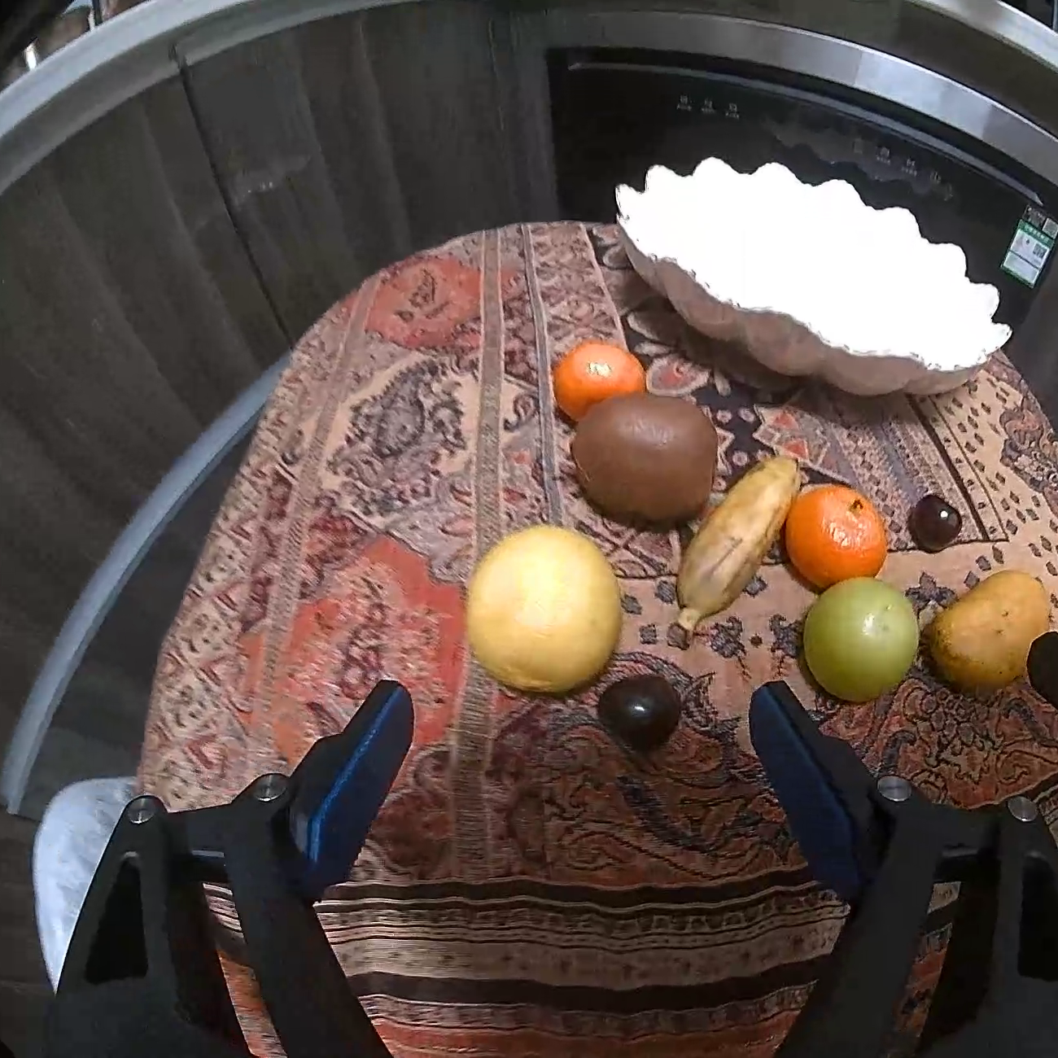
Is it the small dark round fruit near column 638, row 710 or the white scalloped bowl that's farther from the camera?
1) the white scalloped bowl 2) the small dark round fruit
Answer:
1
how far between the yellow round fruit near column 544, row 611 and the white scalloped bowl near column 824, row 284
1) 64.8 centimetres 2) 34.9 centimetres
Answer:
2
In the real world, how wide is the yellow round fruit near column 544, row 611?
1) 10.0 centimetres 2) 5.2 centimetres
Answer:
2
